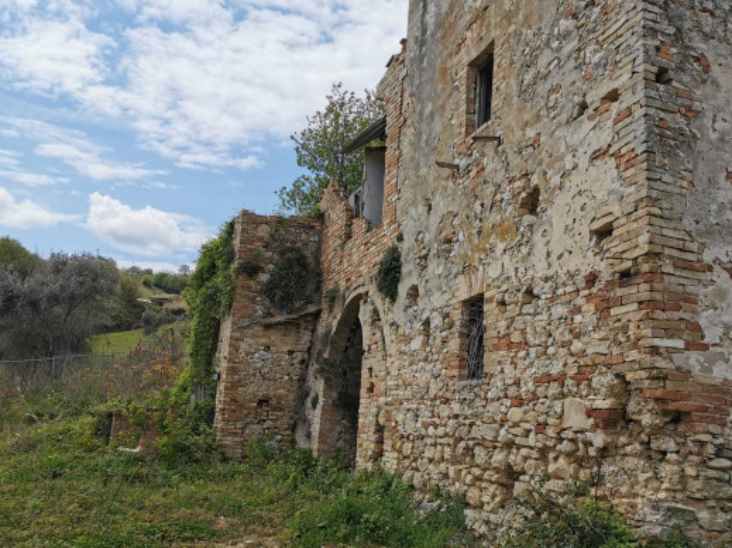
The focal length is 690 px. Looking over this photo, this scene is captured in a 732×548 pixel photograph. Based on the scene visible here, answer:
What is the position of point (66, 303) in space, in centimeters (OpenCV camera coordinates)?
(-1159, 115, 2646)

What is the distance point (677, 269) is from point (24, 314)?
2507 centimetres

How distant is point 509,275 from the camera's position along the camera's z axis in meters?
7.61

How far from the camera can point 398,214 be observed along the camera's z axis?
1088cm

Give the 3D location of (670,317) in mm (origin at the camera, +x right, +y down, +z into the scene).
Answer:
(2430, 347, 5568)

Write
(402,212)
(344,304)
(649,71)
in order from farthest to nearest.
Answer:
(344,304) → (402,212) → (649,71)

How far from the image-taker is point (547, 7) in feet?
24.7

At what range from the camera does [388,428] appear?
10.2 m

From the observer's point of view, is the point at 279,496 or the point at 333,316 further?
the point at 333,316

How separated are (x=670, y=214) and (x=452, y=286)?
3535 millimetres

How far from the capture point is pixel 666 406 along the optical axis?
5440 millimetres

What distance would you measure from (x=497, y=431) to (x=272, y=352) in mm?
7336

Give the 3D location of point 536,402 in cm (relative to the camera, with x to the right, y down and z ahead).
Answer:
(167, 126, 684)

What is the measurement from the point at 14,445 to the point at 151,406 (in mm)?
2621

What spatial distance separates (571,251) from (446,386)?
286cm

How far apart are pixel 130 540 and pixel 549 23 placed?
7357 mm

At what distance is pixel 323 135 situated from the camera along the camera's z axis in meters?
25.3

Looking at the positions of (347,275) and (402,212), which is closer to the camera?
(402,212)

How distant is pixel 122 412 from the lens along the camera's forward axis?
1304 cm

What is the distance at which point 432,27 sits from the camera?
10585 millimetres

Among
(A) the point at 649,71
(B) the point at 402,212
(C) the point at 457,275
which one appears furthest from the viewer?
(B) the point at 402,212

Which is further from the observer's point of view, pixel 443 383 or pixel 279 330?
pixel 279 330

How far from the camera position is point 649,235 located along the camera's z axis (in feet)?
18.5
